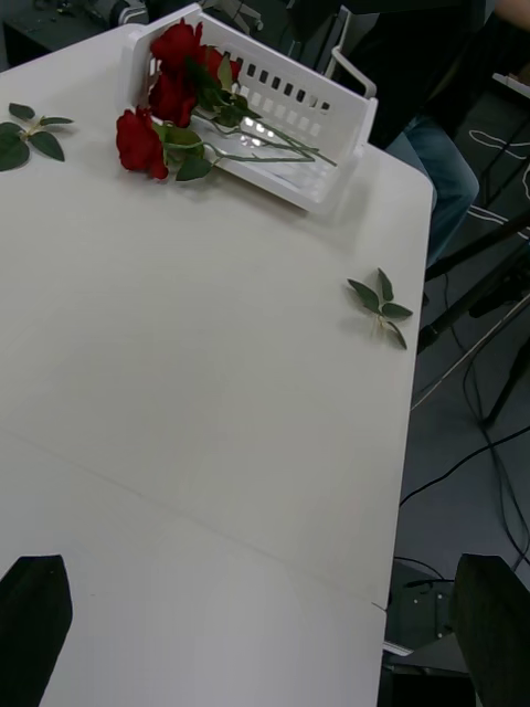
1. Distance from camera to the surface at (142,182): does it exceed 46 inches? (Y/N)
N
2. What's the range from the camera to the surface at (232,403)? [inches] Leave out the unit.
17.8
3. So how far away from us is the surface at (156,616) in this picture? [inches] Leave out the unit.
12.7
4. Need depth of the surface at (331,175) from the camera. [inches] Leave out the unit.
29.7
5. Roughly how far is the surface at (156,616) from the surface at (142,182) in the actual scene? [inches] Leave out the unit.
21.0
